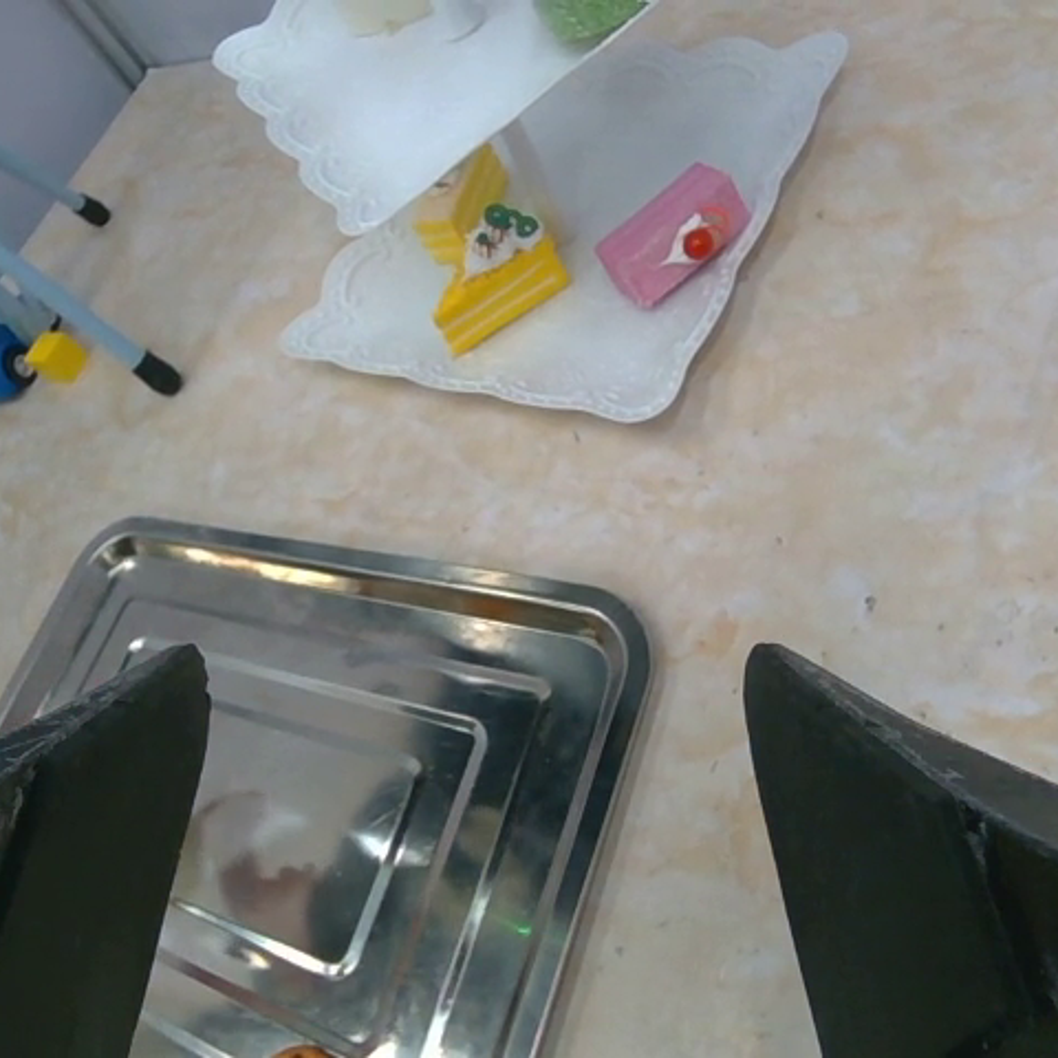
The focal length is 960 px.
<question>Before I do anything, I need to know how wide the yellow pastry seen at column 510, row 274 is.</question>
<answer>4.5 centimeters</answer>
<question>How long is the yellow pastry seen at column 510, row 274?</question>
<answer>6.5 centimeters, roughly.</answer>
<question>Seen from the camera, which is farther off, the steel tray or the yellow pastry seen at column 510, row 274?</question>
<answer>The yellow pastry is the more distant one.</answer>
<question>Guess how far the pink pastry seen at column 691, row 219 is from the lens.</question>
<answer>Estimated at 43.6 centimeters.</answer>
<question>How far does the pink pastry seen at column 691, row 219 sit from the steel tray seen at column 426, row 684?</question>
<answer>approx 24.2 centimeters</answer>
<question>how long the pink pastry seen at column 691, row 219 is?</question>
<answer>It's 6.9 centimeters long.</answer>
